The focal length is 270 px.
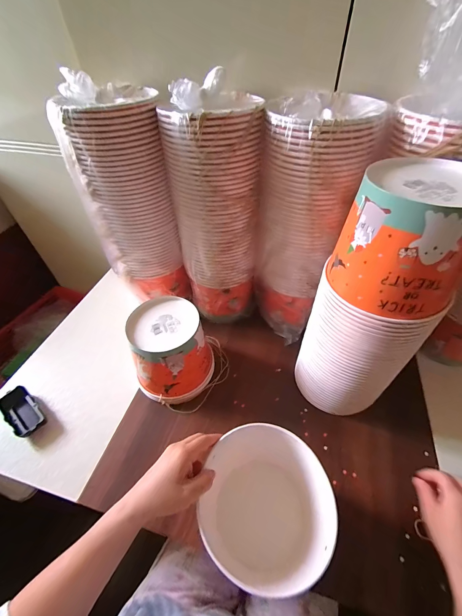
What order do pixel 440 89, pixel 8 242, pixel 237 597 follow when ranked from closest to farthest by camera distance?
pixel 440 89
pixel 237 597
pixel 8 242

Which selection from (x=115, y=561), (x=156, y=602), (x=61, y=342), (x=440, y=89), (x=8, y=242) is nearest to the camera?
(x=115, y=561)

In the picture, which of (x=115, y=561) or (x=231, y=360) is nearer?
(x=115, y=561)

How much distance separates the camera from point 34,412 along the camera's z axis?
52.1 cm

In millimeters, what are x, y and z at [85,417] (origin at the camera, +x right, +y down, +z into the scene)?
(-287, 215, 534)

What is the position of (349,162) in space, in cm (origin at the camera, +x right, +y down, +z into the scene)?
(16.1, -19.8, 37.0)

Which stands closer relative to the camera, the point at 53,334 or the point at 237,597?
the point at 237,597

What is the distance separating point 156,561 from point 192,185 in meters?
0.678

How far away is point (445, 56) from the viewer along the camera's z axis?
12.93 inches

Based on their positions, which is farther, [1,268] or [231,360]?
[1,268]

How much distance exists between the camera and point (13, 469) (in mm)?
473

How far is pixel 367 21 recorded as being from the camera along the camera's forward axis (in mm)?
480

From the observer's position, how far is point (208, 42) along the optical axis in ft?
2.089

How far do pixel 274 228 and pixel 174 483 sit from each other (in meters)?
0.394

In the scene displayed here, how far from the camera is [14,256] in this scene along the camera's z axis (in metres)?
1.122

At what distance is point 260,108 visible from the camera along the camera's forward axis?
39.7 cm

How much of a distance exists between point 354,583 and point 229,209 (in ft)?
1.948

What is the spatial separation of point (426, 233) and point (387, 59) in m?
0.463

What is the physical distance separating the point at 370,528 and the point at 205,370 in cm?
36.6

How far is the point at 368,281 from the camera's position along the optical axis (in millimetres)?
317

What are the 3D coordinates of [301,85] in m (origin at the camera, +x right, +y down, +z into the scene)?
(0.201, -0.633, 0.771)

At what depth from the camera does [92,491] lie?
44.7 cm

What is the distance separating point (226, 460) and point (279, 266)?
0.350 meters
